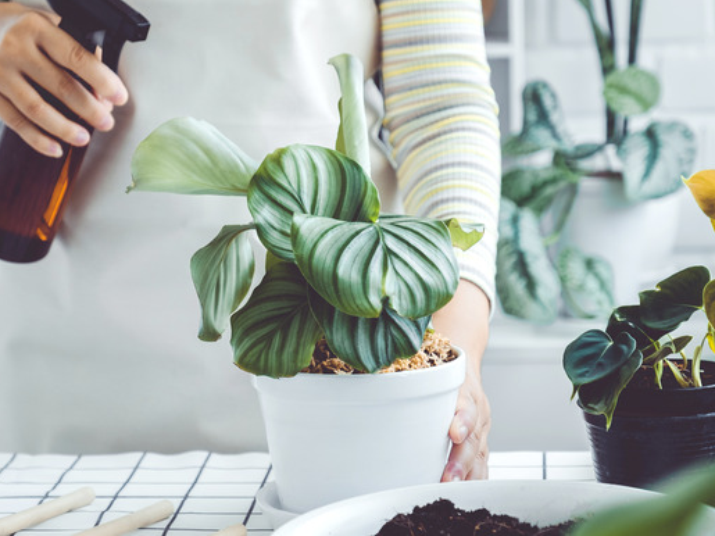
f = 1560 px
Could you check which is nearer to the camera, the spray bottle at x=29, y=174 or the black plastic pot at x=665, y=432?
The black plastic pot
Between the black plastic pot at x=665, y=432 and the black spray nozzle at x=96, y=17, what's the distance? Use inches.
22.1 inches
